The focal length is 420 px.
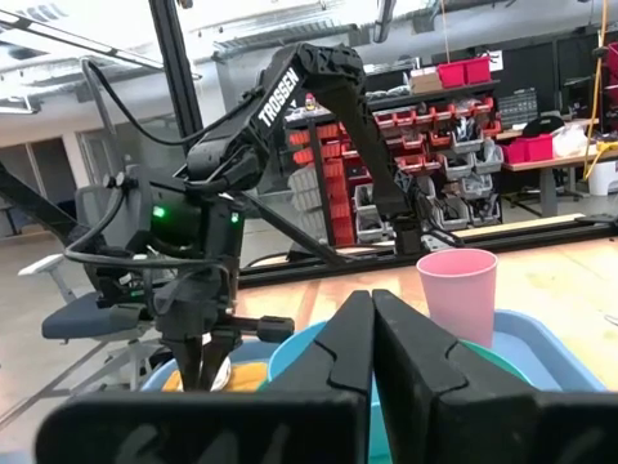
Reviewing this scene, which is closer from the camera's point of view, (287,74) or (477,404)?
(477,404)

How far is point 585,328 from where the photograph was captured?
0.452 m

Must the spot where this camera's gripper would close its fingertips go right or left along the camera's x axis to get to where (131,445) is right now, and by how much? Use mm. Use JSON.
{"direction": "left", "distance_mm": 31}

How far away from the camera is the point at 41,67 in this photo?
4.660 meters

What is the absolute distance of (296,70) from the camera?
1.760 ft

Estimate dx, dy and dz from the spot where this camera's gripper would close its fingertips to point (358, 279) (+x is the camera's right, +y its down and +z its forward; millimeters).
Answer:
(75, 66, 640)

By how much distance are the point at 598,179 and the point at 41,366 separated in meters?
4.605

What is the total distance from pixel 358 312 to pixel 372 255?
0.731 metres

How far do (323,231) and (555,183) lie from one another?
4.803ft

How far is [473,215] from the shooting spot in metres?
2.336

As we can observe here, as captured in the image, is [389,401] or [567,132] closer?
[389,401]

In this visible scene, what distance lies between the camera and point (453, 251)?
45.6 centimetres

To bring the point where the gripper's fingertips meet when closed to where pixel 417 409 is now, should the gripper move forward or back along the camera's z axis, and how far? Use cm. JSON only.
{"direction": "back", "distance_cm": 4.3}

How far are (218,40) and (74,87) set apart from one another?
1687 mm

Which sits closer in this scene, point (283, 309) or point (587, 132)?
point (283, 309)

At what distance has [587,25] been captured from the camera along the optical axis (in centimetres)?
412.9

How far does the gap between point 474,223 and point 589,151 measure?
2.262ft

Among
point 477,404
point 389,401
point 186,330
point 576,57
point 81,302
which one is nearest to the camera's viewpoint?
point 477,404

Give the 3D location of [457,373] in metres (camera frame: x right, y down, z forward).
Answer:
(0.023, 0.021, 0.062)

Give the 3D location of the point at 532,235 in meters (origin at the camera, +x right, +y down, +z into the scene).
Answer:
(0.413, 0.006, 0.749)

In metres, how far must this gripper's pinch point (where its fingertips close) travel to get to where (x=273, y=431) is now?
0.075

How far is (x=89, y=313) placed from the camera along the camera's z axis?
6.125 feet

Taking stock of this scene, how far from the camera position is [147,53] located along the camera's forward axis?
4.708 m

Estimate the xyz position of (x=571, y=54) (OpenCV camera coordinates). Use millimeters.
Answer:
(2680, -1811, 4107)

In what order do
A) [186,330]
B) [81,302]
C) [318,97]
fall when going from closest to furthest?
[186,330] < [318,97] < [81,302]

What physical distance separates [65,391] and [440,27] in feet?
15.438

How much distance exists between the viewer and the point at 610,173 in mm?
3622
